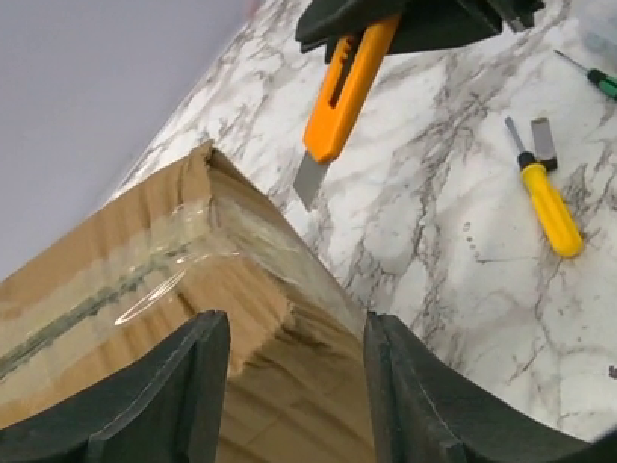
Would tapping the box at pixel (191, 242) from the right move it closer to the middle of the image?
no

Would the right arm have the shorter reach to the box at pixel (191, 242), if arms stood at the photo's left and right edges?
no

